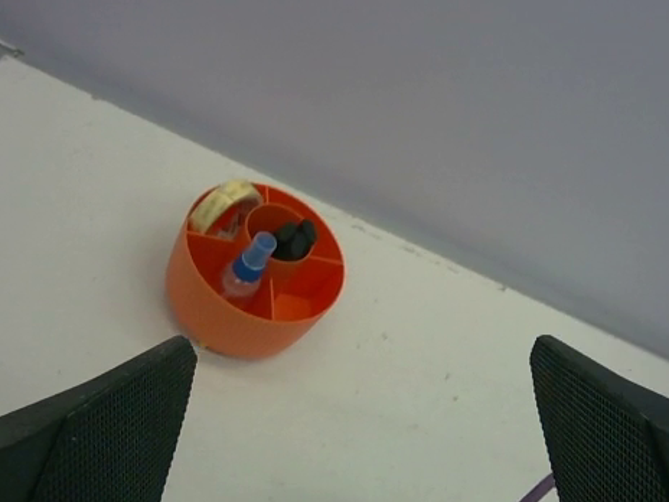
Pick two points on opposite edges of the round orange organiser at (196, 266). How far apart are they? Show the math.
Real size ≈ 16.2 cm
Edge pixels: (226, 353), (285, 192)
Apparent size = √((285 - 226)² + (353 - 192)²) = 171 px
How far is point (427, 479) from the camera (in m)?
0.565
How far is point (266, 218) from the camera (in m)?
0.492
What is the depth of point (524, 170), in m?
0.683
